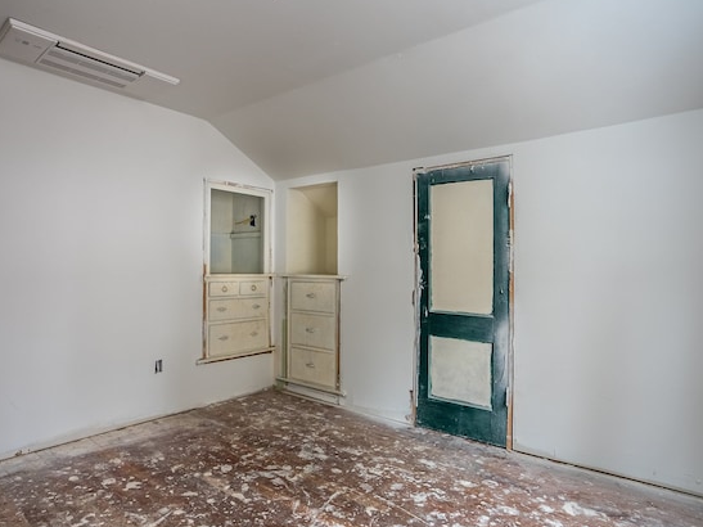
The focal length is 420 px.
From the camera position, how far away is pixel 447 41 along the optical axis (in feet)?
8.13

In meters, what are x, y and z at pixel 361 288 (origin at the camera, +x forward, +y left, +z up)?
(3.79, -0.09, -0.23)

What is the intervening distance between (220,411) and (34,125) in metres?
2.59

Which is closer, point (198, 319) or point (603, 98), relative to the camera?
point (603, 98)

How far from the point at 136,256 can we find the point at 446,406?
8.98ft

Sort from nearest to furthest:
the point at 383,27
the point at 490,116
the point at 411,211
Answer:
the point at 383,27, the point at 490,116, the point at 411,211

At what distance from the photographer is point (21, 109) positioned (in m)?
2.87

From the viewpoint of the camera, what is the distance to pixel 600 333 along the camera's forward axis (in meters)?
2.62

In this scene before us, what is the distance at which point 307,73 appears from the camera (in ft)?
9.71

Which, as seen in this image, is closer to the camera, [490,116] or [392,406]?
[490,116]

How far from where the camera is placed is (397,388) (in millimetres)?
3513

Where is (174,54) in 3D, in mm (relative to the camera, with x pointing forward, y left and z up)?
(2711, 1124, 1323)

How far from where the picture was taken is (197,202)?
3864 millimetres

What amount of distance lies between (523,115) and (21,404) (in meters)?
3.82

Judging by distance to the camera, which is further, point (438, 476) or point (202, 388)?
point (202, 388)

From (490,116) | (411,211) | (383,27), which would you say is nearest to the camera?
(383,27)

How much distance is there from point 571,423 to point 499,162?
1816mm

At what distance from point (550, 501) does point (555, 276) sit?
52.7 inches

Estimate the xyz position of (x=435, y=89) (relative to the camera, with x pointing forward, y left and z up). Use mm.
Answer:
(2815, -554, 1152)

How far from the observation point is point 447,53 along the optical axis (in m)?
2.54

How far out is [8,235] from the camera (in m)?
2.80

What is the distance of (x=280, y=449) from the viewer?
9.57 feet

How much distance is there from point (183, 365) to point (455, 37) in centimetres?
329
